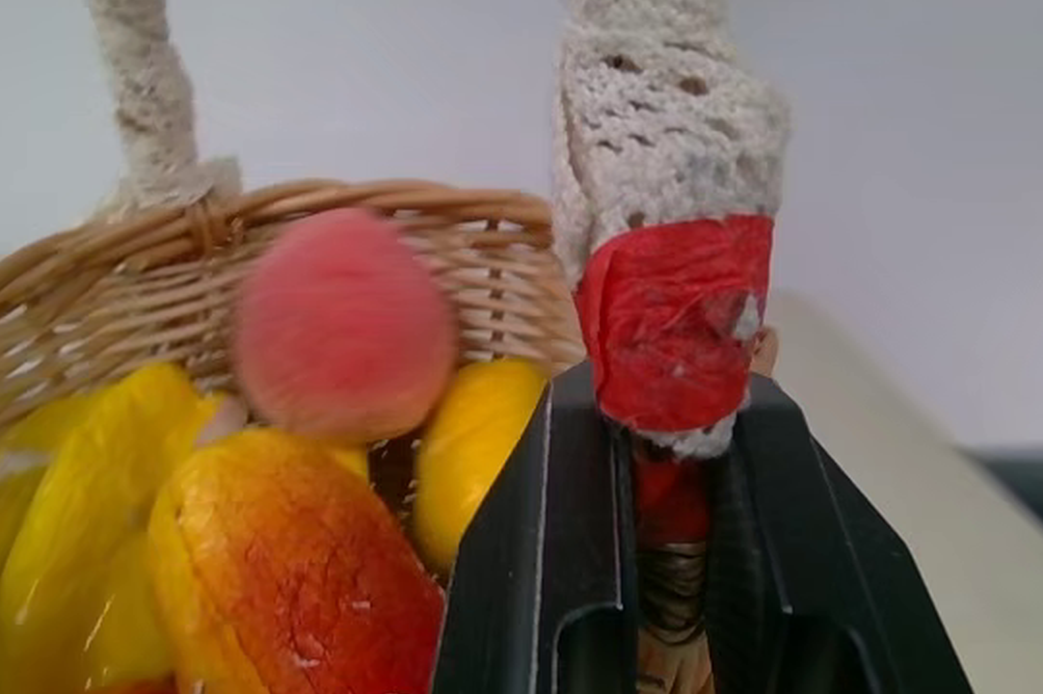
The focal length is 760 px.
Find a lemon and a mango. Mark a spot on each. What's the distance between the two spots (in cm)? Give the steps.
Lemon: at (490, 400), depth ~ 22.7 cm
Mango: at (297, 596), depth ~ 14.0 cm
Gap in the image plane ~ 4.0 cm
Depth gap = 22.7 - 14.0 = 8.7 cm
Distance = sqrt(gap in the image plane**2 + depth gap**2) = sqrt(4.0**2 + 8.7**2) = 9.6 cm
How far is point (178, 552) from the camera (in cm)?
15.4
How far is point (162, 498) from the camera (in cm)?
17.3
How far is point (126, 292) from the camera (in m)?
0.21
